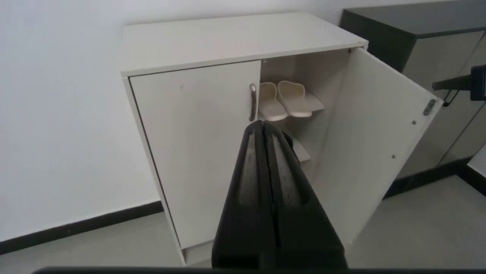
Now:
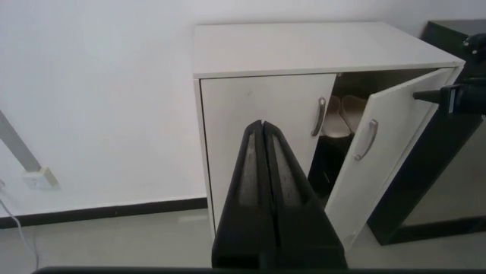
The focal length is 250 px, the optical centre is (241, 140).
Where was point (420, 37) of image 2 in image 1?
[337, 24]
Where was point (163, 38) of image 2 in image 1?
[92, 41]
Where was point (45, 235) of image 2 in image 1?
out of view
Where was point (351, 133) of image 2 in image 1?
[289, 115]
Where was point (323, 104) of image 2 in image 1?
[254, 90]
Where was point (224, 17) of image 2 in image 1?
[153, 15]
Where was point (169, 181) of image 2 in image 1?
[123, 189]
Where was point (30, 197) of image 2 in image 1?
out of view
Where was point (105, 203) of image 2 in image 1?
[55, 223]
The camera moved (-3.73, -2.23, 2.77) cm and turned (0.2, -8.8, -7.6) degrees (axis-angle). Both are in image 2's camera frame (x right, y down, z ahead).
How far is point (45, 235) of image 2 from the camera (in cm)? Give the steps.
Same point in image 1: out of view, so can't triangulate
Depth by eye ≈ 97.5 cm
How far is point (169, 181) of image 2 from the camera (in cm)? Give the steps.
Same point in image 1: (123, 189)
Lens distortion: small
With the camera's turn undone = (123, 189) rotated by (-0.2, 8.8, 7.6) degrees = (162, 174)
Shift in x = 162 - 169 = -7 px, too small to triangulate
Depth by eye ≈ 95.0 cm
